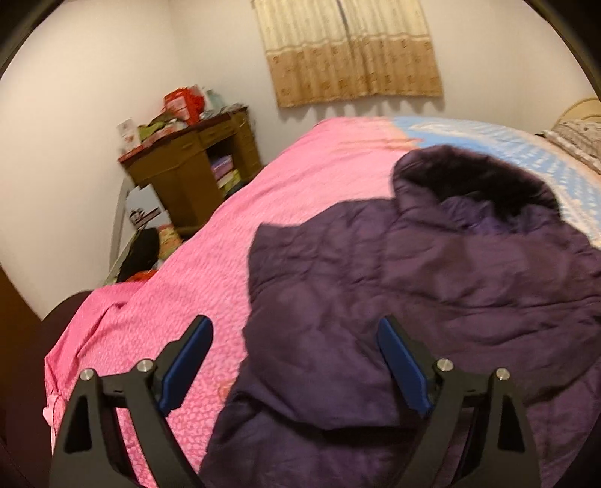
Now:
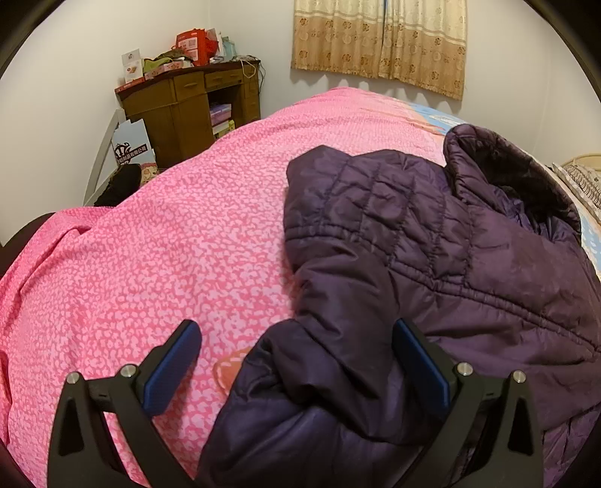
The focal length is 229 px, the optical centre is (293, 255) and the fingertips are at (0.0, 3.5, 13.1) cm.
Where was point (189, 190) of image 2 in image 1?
[194, 271]
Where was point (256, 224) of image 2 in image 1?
[243, 290]
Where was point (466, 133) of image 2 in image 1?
[411, 163]
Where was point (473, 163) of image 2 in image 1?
[420, 191]
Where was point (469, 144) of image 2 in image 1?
[415, 172]
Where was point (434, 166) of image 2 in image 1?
[384, 203]
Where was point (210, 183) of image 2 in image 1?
[208, 262]
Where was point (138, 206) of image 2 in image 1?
[159, 287]
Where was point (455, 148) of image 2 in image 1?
[399, 183]
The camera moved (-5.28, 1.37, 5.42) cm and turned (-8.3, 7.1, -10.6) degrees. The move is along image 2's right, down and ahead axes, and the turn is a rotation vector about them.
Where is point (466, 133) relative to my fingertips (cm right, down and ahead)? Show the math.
Same point in image 1: (411, 163)
Lens distortion: too large to triangulate
Depth ≈ 15.4 cm
Right of the camera ≈ 17.2 cm
Down from the camera ≈ -12.1 cm
Offset = (right, down, depth) - fingertips = (17.2, -12.1, 15.4) - (0.0, 3.5, 13.1) = (17.2, -15.6, 2.3) cm
Between the fingers? no
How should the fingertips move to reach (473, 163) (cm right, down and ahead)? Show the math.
Same point in image 1: (420, 191)
Lens distortion: too large to triangulate
Depth ≈ 15.0 cm
Right of the camera ≈ 16.6 cm
Down from the camera ≈ -8.5 cm
Offset = (right, down, depth) - fingertips = (16.6, -8.5, 15.0) - (0.0, 3.5, 13.1) = (16.6, -12.0, 1.9) cm
Between the fingers? no
